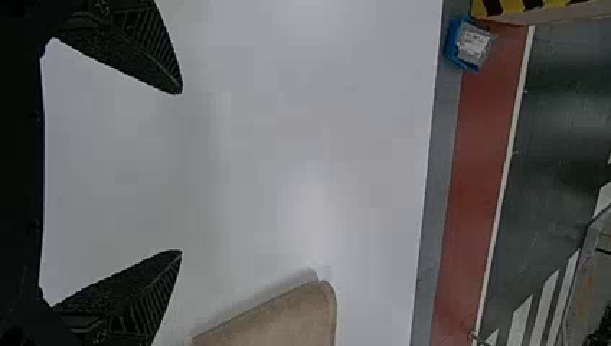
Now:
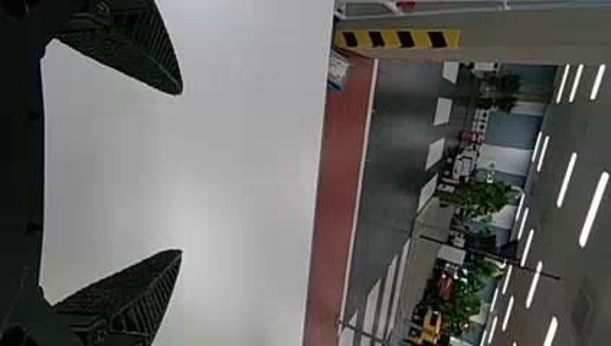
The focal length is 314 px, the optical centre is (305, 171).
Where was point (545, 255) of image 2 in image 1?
out of view
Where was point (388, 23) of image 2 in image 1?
out of view
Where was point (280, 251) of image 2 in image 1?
[374, 266]
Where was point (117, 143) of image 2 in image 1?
[163, 147]
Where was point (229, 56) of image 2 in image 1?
[295, 39]
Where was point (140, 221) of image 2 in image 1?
[195, 228]
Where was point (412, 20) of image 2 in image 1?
out of view
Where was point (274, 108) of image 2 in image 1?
[360, 97]
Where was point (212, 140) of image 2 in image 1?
[278, 139]
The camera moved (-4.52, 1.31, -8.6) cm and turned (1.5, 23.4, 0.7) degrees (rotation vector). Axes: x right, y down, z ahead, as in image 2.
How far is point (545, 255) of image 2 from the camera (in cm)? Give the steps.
Same point in image 1: out of view, so can't triangulate
Depth: about 698.4 cm
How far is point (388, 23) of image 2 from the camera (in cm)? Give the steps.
Same point in image 1: out of view, so can't triangulate
Depth: about 195.7 cm
